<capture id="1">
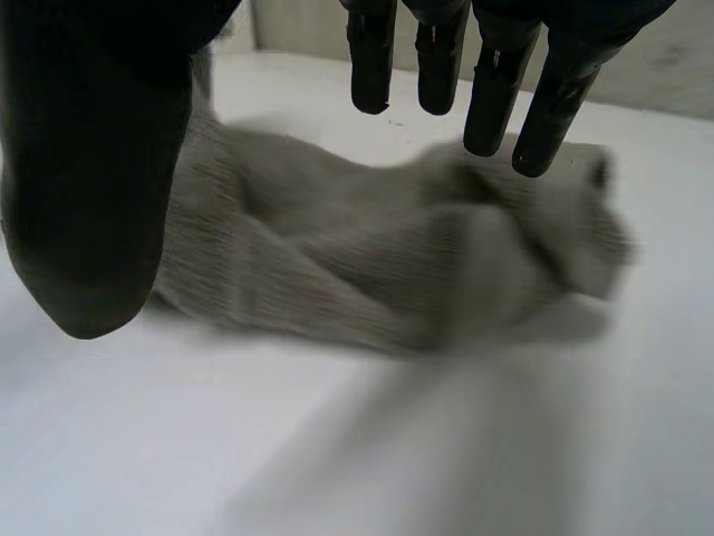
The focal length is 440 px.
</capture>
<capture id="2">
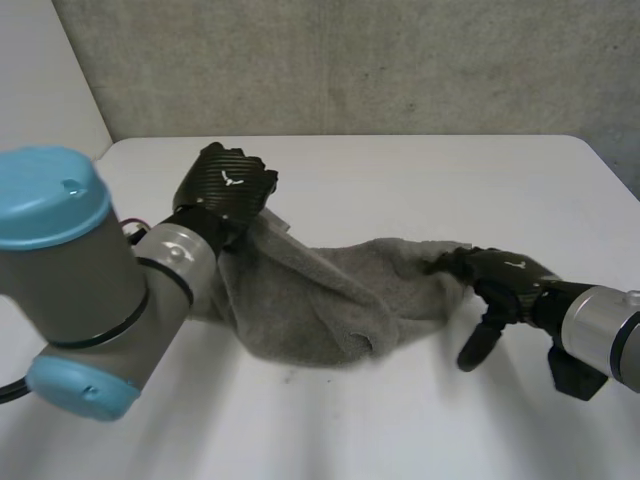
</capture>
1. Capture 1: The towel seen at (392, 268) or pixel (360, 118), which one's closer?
the towel seen at (392, 268)
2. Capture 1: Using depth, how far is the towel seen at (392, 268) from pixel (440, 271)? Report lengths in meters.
0.025 m
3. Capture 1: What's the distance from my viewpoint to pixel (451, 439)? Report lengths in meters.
0.186 m
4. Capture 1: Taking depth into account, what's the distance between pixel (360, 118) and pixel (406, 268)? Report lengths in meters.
0.383 m
